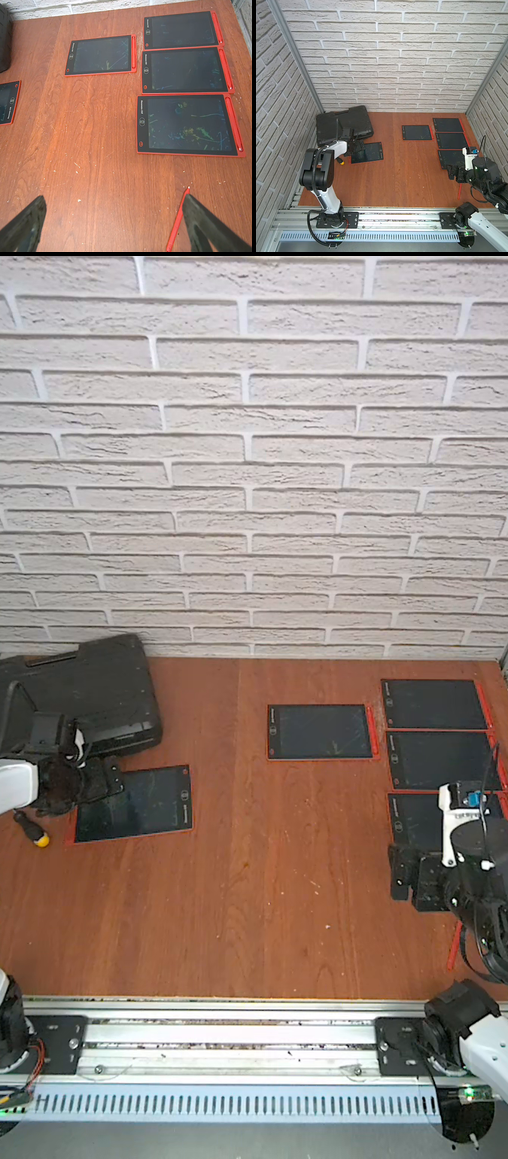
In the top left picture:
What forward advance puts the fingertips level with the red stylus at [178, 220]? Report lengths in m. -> 0.104 metres
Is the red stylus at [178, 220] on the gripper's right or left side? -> right
